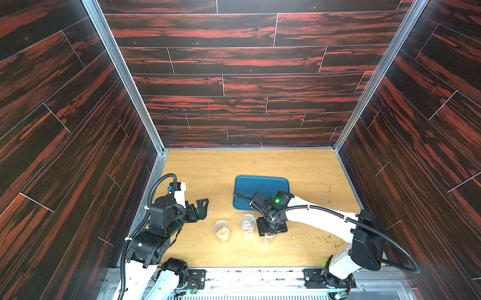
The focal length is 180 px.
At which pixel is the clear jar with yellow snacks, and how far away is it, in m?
(221, 227), 0.819 m
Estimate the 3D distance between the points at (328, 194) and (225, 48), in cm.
88.5
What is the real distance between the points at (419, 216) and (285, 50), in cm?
83.6
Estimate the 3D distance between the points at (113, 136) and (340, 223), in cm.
91.7
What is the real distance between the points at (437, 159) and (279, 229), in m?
0.583
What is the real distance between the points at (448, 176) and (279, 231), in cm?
57.0
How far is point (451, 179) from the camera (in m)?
0.575
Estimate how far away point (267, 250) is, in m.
0.827
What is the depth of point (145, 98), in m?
0.972
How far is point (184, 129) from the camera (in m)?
1.123
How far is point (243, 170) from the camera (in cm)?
111.9
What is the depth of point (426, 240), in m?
0.659
